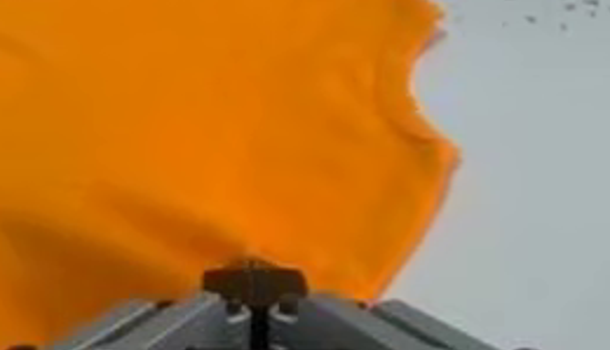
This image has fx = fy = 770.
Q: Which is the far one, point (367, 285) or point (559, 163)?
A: point (559, 163)
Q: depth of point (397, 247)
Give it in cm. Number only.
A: 33.1
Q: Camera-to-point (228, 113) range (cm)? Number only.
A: 40.9
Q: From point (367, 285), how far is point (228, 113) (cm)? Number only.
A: 13.9
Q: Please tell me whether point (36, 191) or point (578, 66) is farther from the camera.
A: point (578, 66)
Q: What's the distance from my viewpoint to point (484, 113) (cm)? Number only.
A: 42.9
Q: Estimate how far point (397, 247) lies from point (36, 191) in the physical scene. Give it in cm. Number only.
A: 15.9
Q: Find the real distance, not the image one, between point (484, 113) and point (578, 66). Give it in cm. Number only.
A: 9.3
